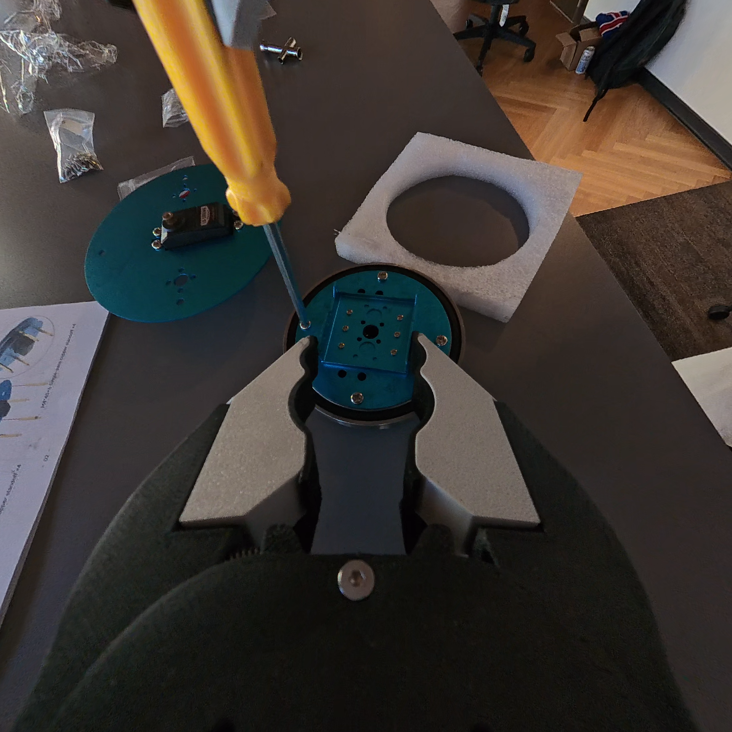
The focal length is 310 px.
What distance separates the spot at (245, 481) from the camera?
The camera is 7.0 cm from the spot at (245, 481).
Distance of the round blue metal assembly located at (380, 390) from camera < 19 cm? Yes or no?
yes
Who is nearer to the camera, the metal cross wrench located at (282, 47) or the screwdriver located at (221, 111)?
The closer one is the screwdriver.
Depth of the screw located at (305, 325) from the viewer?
16.1 cm from the camera.
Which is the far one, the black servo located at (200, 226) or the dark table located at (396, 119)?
It's the dark table.
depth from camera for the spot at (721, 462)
13.8 cm, roughly.
